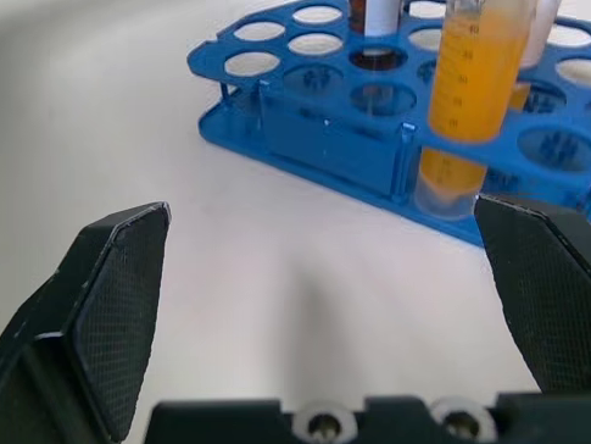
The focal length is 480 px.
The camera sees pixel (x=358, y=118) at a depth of 200 mm.
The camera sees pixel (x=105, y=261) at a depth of 71 mm.
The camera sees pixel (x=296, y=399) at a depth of 160 mm.
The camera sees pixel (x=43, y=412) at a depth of 61 mm.
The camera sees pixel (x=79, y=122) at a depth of 278 mm.
